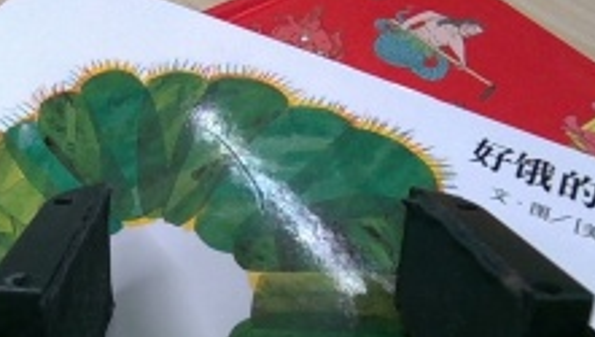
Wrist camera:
Give me the range from the camera to point 297,168.
(a) 21 centimetres (b) 7 centimetres (c) 13 centimetres
Answer:
(c)
What's the distance from my viewpoint to point 399,6?
(a) 8 centimetres (b) 29 centimetres (c) 12 centimetres (d) 19 centimetres
Answer:
(d)
Estimate the distance between the camera and point 14,187.
(a) 6 centimetres (b) 11 centimetres (c) 3 centimetres
Answer:
(b)
What is the distance between the camera and point 9,160?
(a) 12 centimetres (b) 6 centimetres
Answer:
(a)
Is point 300,152 more distant from the camera than 7.6 centimetres?
(a) No (b) Yes
Answer:
(b)
Depth to point 179,144, please.
(a) 13 centimetres (b) 25 centimetres
Answer:
(a)
What's the z-distance of point 348,76 from the camera?
(a) 4 centimetres (b) 2 centimetres (c) 14 centimetres (d) 7 centimetres
Answer:
(c)
